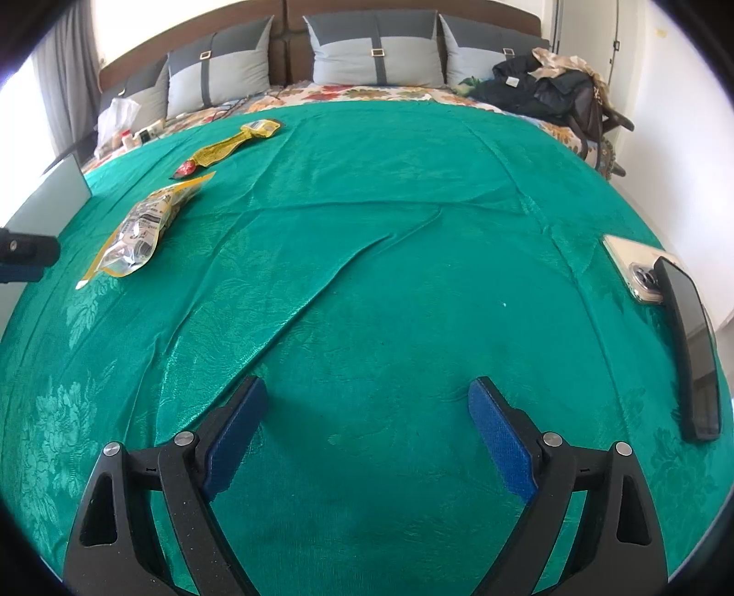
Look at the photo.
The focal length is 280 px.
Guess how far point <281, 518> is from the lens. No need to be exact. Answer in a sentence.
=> That's 0.08m.
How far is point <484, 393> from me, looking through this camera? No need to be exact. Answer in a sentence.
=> Point <484, 393> sits about 0.10m away.
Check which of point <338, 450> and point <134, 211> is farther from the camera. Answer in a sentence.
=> It would be point <134, 211>.
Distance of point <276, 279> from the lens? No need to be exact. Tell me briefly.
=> Roughly 0.16m from the viewpoint.
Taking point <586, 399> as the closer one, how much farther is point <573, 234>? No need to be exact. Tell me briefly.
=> Estimated 0.08m.
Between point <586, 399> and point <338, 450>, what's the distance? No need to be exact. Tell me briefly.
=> Somewhere around 0.13m.
